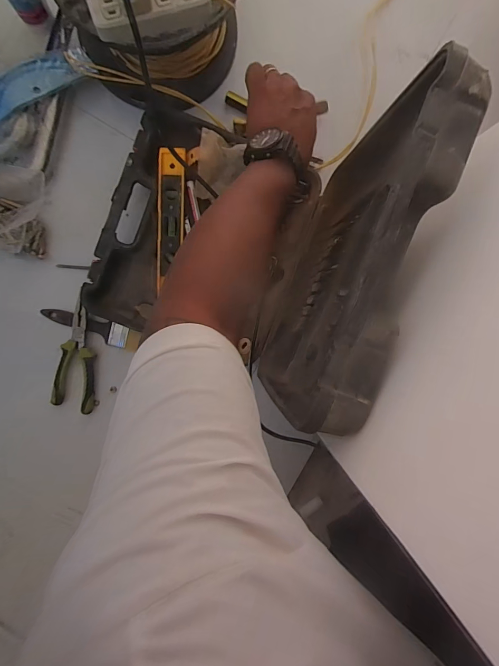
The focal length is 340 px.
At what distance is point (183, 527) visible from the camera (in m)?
0.16

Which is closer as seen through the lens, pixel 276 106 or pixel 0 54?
pixel 276 106

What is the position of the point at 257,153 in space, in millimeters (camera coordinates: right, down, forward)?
(9, -194, 372)

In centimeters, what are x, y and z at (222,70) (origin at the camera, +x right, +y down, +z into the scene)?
(-4.6, -44.0, 57.5)

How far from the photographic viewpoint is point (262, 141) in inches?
14.77

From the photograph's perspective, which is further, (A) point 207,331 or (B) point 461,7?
(B) point 461,7

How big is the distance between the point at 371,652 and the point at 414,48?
82.2 cm

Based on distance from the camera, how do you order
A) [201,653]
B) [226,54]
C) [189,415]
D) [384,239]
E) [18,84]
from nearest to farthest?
1. [201,653]
2. [189,415]
3. [384,239]
4. [18,84]
5. [226,54]

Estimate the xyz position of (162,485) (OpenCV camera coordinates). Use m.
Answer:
(-0.045, 0.078, 0.176)

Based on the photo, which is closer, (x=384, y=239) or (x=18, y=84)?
(x=384, y=239)

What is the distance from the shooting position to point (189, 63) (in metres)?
0.53

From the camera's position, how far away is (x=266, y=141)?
374 mm

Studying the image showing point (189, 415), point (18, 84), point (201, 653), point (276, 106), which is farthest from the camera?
point (18, 84)

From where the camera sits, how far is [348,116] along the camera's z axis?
2.174 feet

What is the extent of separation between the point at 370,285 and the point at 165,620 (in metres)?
0.23

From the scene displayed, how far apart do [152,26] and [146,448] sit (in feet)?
1.65

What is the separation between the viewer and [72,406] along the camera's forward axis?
2.050 ft

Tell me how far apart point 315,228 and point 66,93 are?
471mm

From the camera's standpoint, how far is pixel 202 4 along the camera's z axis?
41.4 cm

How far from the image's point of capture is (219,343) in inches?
10.29

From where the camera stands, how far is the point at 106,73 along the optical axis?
0.50m

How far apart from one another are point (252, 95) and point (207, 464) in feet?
1.33

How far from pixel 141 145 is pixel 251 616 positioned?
0.57 m
